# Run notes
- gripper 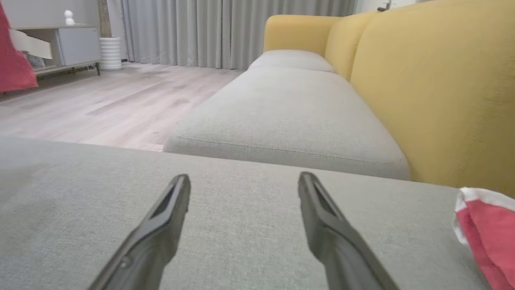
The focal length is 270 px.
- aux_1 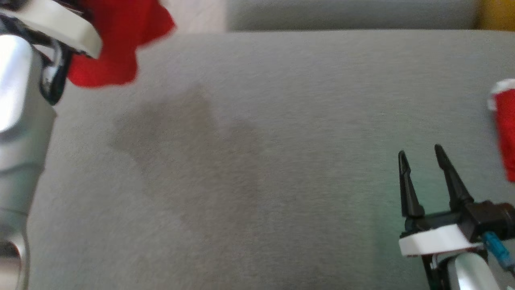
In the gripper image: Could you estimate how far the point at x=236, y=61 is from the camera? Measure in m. 3.61m
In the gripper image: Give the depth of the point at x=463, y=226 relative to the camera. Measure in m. 0.24m
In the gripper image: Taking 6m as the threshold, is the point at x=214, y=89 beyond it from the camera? no
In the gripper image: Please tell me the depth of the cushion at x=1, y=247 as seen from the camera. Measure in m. 0.21m
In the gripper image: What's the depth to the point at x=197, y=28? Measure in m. 3.51m
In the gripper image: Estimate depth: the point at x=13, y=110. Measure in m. 1.64m
